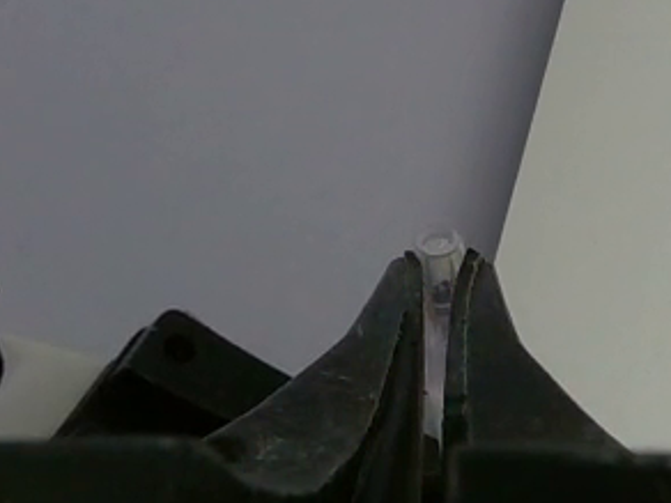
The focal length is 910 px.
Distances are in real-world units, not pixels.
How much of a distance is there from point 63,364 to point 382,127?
0.547 m

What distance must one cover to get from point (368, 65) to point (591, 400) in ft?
1.060

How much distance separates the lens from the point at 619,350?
0.609 m

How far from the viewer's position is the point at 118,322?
2.316 feet

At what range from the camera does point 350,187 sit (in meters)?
0.755

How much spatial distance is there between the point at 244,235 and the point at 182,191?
5.9cm

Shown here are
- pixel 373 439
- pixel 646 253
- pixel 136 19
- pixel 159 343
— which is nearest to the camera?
pixel 373 439

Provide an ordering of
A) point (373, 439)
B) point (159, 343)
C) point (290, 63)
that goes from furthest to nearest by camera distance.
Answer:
point (290, 63)
point (159, 343)
point (373, 439)

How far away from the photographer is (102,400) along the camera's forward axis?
0.729ft

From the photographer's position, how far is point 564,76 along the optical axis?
2.413ft

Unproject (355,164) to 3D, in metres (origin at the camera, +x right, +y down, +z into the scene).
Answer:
(0.017, -0.073, 0.753)

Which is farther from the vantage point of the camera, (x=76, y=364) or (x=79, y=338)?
(x=79, y=338)

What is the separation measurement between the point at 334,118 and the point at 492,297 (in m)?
0.627

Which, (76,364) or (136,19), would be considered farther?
(136,19)

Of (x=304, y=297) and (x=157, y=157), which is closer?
(x=157, y=157)

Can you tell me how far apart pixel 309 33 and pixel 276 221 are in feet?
0.500

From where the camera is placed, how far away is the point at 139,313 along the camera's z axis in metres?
0.710

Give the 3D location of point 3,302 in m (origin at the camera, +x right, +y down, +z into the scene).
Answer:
(-0.228, 0.033, 0.675)

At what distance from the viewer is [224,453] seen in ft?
0.257

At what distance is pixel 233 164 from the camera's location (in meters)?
0.718

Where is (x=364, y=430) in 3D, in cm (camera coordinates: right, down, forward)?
(0.3, 1.6, 8.3)

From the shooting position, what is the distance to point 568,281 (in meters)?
0.673
